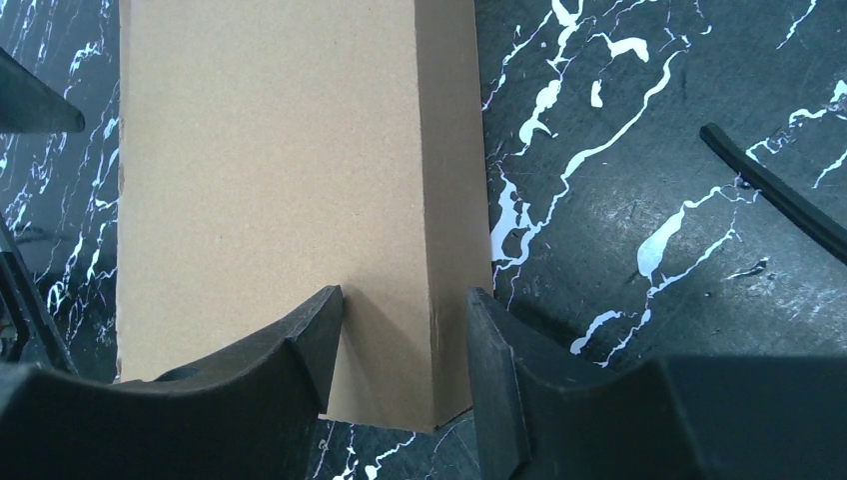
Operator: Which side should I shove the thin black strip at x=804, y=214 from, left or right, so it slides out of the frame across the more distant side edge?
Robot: Right.
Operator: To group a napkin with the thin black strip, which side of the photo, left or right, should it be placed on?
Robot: Right.
